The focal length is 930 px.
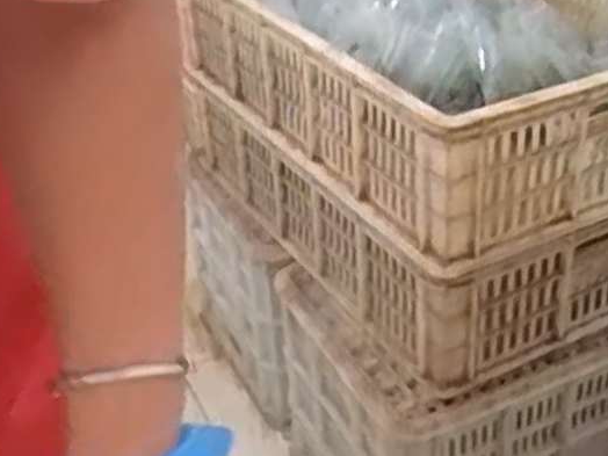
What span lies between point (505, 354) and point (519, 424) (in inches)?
3.47

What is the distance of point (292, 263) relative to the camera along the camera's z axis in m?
1.18

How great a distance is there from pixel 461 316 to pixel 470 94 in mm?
342

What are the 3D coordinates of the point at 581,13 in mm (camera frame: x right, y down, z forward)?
(342, -265, 1112)

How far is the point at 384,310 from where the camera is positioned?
1009mm

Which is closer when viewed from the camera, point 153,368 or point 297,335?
point 153,368

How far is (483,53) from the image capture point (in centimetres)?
111.1

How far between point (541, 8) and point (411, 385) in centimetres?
51.4

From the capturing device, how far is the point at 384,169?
906mm

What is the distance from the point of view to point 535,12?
3.773 feet

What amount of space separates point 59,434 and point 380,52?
66.3cm

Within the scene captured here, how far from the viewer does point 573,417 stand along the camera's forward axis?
102.6 cm

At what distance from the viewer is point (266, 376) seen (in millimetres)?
1319

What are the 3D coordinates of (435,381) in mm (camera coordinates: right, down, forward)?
(135, 157, 942)

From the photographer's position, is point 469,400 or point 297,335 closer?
point 469,400

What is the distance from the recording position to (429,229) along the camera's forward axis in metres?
0.87

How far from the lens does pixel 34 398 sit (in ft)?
1.91

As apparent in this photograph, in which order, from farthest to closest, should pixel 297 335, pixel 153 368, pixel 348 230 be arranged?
pixel 297 335 → pixel 348 230 → pixel 153 368

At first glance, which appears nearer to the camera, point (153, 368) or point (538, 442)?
point (153, 368)

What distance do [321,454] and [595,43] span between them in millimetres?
607

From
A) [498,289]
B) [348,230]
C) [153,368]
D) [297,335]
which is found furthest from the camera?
[297,335]

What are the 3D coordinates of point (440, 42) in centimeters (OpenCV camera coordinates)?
(17.4, -23.7, 117.0)

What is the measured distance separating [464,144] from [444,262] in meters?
0.12
